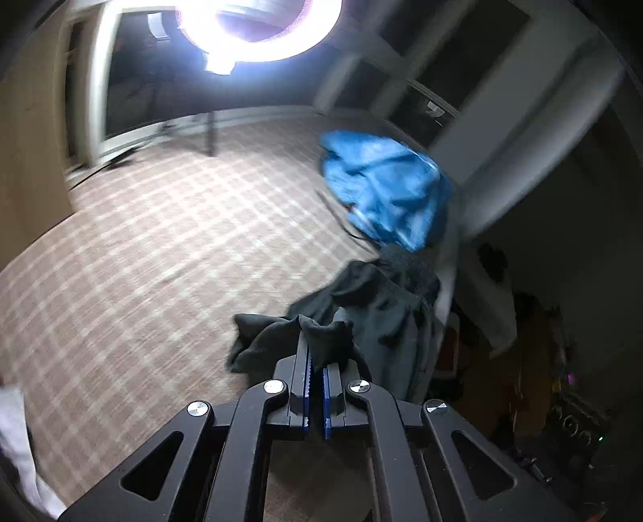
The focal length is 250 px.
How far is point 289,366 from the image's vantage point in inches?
3.42

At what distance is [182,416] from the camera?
5.3 cm

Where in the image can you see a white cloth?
[15,441]

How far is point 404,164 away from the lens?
0.520 meters

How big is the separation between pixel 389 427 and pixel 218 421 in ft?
0.157

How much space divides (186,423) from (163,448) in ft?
0.036

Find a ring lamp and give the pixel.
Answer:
(257,28)

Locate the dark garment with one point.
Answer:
[361,313]

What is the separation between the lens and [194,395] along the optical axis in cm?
21.0

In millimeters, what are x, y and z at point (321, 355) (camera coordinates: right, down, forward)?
(1, 34, 92)

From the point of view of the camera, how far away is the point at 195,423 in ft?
0.170

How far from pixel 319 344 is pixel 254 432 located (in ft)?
0.153

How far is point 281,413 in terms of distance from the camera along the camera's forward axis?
64 mm

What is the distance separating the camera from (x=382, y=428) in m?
0.054

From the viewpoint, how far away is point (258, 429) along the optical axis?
5.3cm

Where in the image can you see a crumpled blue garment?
(385, 192)

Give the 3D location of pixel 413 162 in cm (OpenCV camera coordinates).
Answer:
(22.0, -24.8, 51.5)
